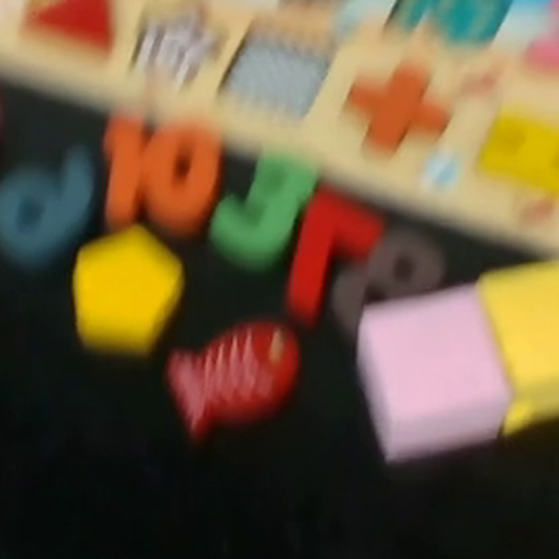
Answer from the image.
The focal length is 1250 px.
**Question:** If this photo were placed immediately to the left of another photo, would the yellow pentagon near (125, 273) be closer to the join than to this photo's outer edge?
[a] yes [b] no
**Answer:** [b] no

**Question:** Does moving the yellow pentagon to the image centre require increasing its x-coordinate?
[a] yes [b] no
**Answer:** [a] yes

